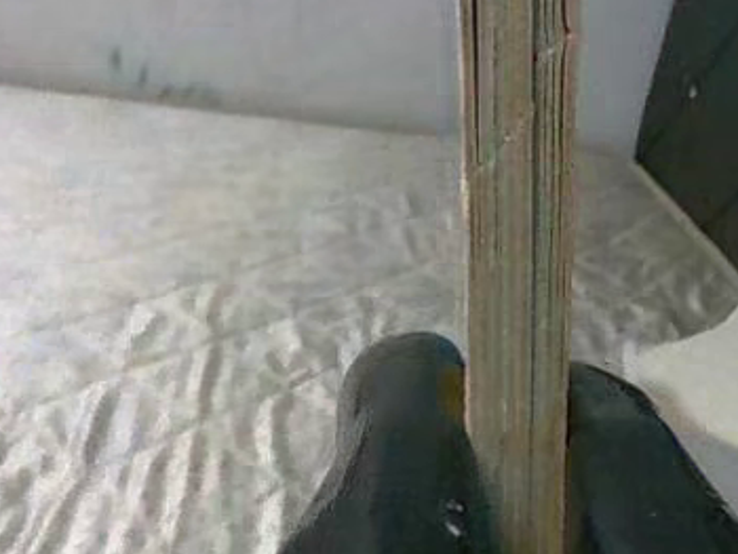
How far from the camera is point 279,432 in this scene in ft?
2.33

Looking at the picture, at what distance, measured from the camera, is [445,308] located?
0.93 metres

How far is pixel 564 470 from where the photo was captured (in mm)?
73

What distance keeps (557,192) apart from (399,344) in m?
0.03

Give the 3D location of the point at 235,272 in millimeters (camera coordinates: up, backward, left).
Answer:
(3, -939, 141)

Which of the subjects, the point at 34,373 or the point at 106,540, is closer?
the point at 106,540

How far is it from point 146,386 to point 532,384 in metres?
0.71

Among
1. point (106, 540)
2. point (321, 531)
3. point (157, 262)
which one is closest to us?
point (321, 531)

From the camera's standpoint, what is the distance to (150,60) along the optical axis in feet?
4.54

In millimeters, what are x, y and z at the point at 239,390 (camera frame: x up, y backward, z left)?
(-100, -756, 111)

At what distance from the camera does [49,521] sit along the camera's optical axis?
1.966 feet

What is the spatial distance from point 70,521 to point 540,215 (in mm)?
599

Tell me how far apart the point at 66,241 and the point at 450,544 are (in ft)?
3.13

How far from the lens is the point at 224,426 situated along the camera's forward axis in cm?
71.0

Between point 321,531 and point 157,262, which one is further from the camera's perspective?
point 157,262

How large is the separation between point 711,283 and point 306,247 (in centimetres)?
50.3

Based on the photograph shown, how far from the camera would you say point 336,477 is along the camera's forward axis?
0.07 metres

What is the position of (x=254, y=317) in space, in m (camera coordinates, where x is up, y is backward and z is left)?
(-0.041, -0.865, 0.112)

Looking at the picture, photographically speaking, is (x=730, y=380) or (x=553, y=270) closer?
(x=553, y=270)

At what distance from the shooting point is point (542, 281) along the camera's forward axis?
72mm

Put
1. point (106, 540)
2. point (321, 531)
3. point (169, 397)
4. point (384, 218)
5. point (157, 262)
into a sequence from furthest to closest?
1. point (384, 218)
2. point (157, 262)
3. point (169, 397)
4. point (106, 540)
5. point (321, 531)

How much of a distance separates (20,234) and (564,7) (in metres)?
0.97

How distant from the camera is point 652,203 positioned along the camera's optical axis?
1.26 m
